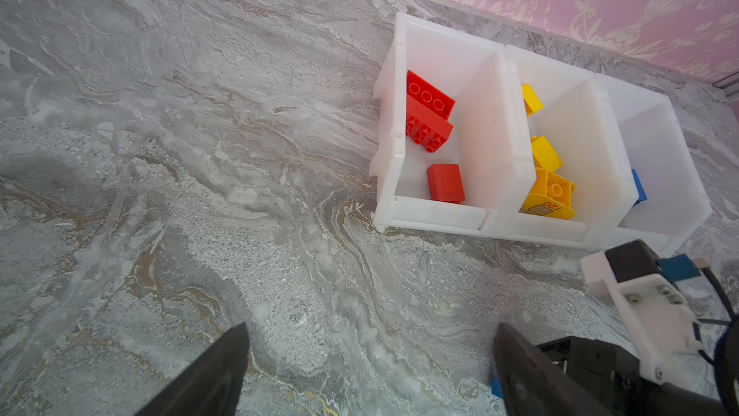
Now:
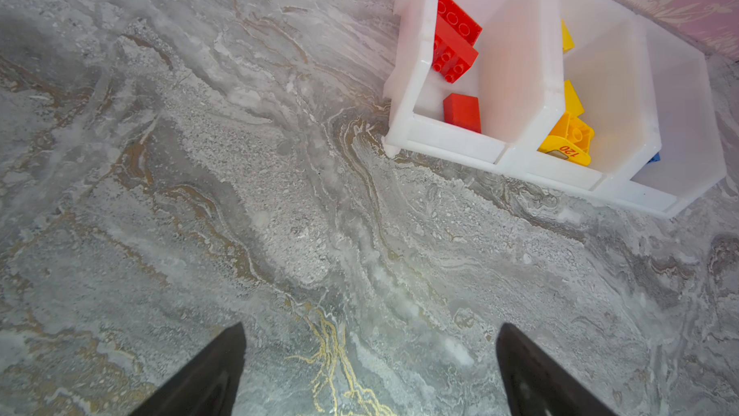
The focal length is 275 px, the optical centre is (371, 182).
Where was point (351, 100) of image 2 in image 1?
[340, 182]
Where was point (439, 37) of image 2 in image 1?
[414, 118]
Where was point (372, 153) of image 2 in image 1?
[363, 230]
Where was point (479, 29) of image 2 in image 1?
[452, 102]
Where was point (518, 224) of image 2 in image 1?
[513, 281]
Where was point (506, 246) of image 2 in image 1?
[504, 305]
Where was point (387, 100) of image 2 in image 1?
[374, 177]
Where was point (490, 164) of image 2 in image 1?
[475, 231]
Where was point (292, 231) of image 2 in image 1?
[291, 319]
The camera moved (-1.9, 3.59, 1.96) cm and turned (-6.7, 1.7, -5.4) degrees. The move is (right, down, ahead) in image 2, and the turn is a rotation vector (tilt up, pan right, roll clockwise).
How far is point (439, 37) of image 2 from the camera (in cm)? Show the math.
Match in image 1: (414, 118)
Lens distortion: small, but non-square pixels can throw off triangulation
Depth by eye ≈ 25.4 cm
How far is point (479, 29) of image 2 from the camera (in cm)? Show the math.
Match in image 1: (452, 102)
Lens distortion: small, but non-square pixels can throw off triangulation
Depth by eye ≈ 28.3 cm
